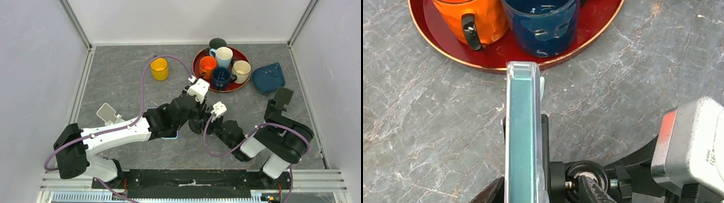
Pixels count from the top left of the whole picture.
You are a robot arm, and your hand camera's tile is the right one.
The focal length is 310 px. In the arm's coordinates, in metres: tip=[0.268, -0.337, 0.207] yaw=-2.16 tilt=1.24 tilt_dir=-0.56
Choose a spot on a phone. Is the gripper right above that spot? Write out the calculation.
Phone: at (523, 154)
Where the gripper would land: (542, 185)
Error right in the picture ≈ -0.001 m
Error up in the picture ≈ -0.004 m
Picture right, in the arm's axes = (cos(yaw), sin(yaw)) = (cos(-2.16), sin(-2.16)) = (-0.556, -0.831)
Picture up, in the arm's axes = (-sin(yaw), cos(yaw)) = (0.831, -0.556)
Move = error right × picture right + error up × picture up = -0.001 × (-0.556, -0.831) + (-0.004) × (0.831, -0.556) = (-0.003, 0.003) m
Target = tip + move = (0.268, -0.337) + (-0.003, 0.003) = (0.265, -0.334) m
Length of the move = √((-0.003)² + 0.003²) = 0.004 m
Lined up (within 0.02 m)? 0.004 < 0.02, so yes
